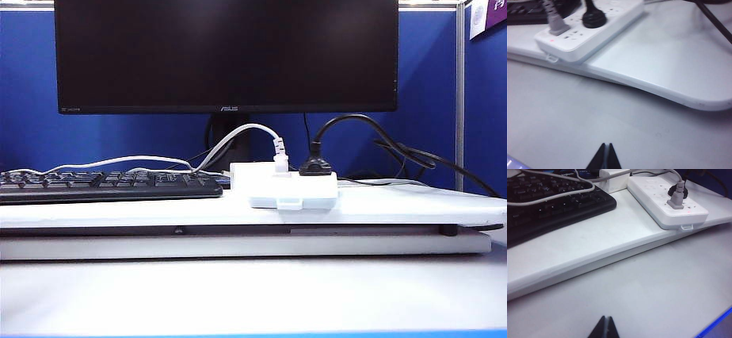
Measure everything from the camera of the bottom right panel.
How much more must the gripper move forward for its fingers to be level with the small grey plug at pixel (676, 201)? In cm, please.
20.7 centimeters
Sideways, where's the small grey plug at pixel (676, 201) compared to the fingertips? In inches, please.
3.8 inches to the right
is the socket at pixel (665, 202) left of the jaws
No
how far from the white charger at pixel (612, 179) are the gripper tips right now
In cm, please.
31.8 centimeters
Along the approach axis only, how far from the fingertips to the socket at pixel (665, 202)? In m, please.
0.222 meters
